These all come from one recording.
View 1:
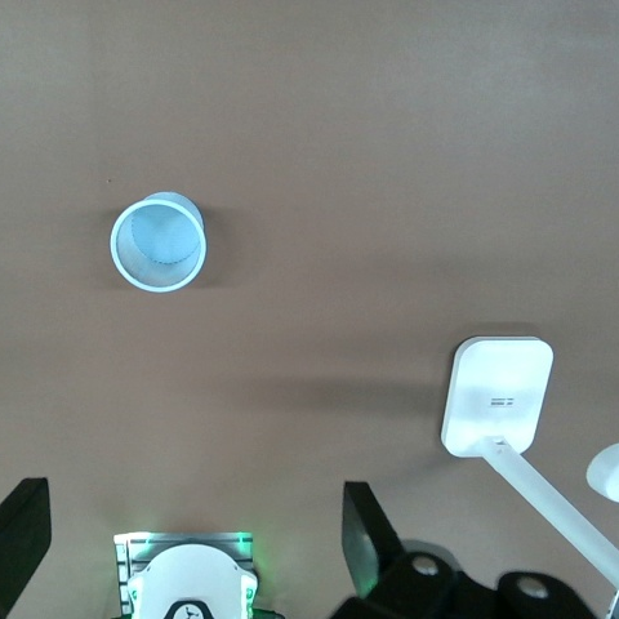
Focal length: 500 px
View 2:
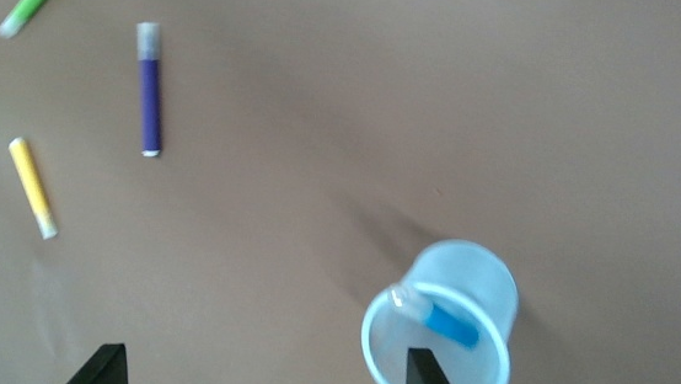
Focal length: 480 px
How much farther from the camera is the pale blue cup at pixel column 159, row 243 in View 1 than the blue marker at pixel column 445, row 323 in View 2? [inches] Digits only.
9.6
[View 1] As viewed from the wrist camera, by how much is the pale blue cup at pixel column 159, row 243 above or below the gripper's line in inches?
up 3.5
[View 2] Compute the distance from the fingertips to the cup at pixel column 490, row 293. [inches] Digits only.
7.6
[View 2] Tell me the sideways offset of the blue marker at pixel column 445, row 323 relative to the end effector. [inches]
right 4.3
